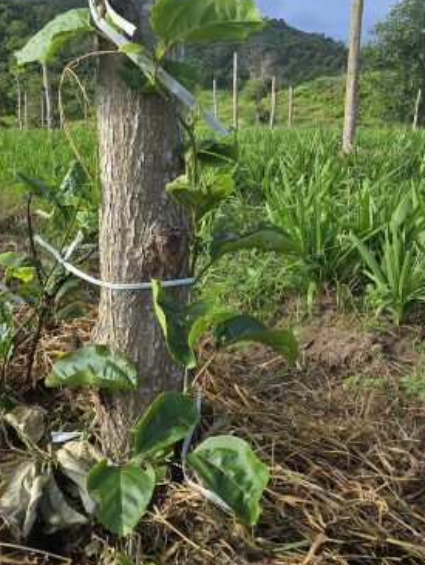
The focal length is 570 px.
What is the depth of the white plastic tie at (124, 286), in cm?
103.3
